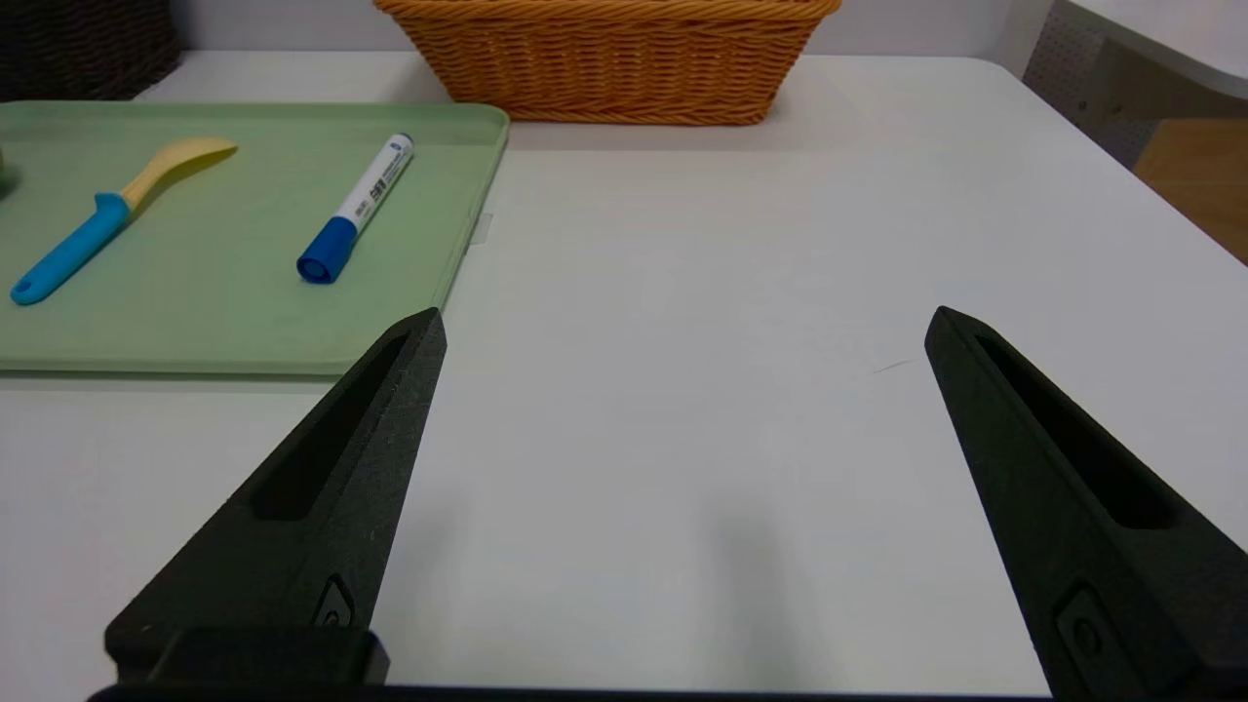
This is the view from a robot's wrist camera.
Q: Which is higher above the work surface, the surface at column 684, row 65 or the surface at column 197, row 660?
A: The surface at column 197, row 660
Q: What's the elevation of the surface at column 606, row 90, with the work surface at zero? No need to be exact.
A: 3 centimetres
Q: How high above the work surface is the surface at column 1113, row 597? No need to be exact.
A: 12 centimetres
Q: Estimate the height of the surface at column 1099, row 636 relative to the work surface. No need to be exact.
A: 12 centimetres
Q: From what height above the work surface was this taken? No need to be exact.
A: 19 centimetres
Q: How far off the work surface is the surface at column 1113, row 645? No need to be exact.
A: 12 centimetres
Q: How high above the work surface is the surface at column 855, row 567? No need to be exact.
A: 0 centimetres
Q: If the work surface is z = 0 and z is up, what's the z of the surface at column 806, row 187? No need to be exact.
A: 0 centimetres
